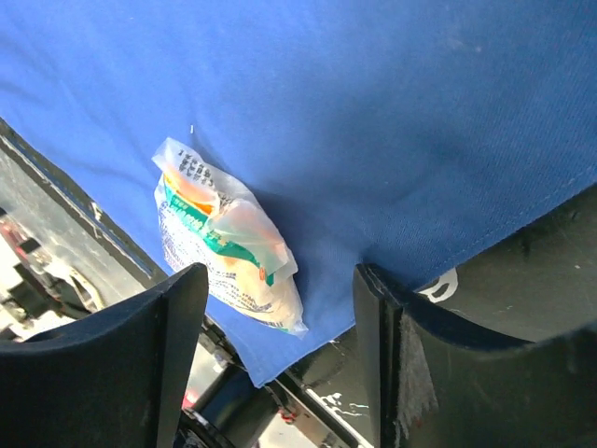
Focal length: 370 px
how far away is the surface at (x=8, y=149) from the camera in this shot
In cm, please. around 42.4 cm
How far is the surface at (x=270, y=298) from me, looking through this camera, in cm? around 16.7 cm
Range to the surface at (x=430, y=165), in cm? around 10.3 cm
I need to know which is nearer the camera, the surface at (x=447, y=104) or the surface at (x=372, y=371). the surface at (x=447, y=104)
In this picture, how far from the camera is the surface at (x=539, y=280), in cm? around 11.4 cm
Tell me how far it is between the surface at (x=372, y=371) and the surface at (x=430, y=165). In cm, please. around 6.6 cm
